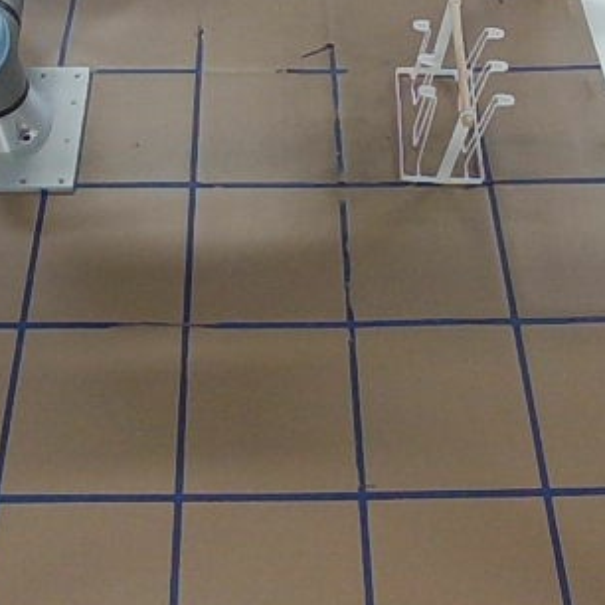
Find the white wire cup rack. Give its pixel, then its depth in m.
(441, 119), 1.234 m
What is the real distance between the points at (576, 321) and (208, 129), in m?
0.65
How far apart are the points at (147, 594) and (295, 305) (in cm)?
42.5
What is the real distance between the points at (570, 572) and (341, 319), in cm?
42.4
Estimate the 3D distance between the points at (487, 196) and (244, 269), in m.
0.41
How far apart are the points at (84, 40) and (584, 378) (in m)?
1.00
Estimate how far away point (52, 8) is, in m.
1.38
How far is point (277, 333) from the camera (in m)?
1.06
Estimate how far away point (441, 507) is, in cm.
93.6
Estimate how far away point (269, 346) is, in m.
1.05
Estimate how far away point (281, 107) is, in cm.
125.9
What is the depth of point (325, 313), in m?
1.07
